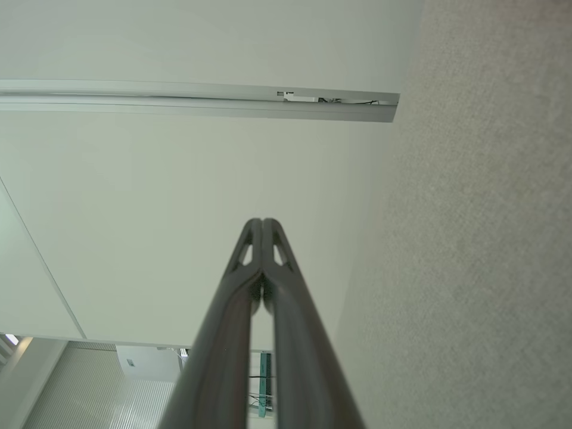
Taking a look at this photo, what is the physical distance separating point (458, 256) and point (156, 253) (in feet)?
2.802

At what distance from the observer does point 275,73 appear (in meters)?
0.601

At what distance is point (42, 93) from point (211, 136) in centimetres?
39.2

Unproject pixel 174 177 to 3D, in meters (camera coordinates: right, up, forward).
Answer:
(-0.288, 0.097, 0.734)

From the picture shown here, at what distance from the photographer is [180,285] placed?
96.5cm

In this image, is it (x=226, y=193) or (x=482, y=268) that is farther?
(x=226, y=193)

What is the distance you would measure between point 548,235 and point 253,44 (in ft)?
1.891

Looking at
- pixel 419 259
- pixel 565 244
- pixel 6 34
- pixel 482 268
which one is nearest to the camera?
pixel 565 244

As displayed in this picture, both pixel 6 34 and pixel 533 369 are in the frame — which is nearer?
pixel 533 369

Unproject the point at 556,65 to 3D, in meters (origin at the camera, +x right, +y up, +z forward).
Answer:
(0.134, 0.074, 0.147)

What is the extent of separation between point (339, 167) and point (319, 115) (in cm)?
14.1

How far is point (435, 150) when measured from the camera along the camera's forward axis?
9.98 inches

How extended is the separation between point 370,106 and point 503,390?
0.588 meters

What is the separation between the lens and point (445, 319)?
0.754 feet

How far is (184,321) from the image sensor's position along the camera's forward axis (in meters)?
1.080

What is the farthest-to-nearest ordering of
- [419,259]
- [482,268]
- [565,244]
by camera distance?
[419,259], [482,268], [565,244]

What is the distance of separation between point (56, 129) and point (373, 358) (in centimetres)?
80.9

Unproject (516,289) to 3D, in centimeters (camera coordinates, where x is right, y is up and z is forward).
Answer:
(12.8, -4.1, 16.8)

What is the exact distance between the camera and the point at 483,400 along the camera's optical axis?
0.189 meters

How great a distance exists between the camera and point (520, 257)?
16.6 cm

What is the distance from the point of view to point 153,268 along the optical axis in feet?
3.019

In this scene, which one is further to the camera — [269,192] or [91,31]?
[269,192]

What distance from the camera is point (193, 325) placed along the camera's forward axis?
109.2 cm
